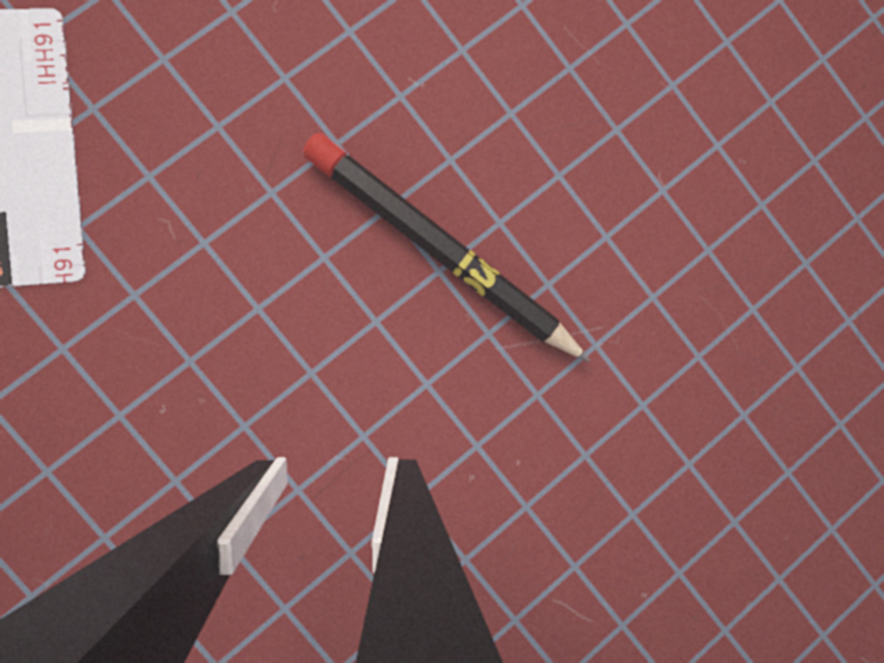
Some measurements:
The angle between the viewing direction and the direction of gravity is 6 deg.
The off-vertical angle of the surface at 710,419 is 90 deg.
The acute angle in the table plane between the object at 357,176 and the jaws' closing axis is 37 deg.
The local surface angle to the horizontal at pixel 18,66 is 0 deg.
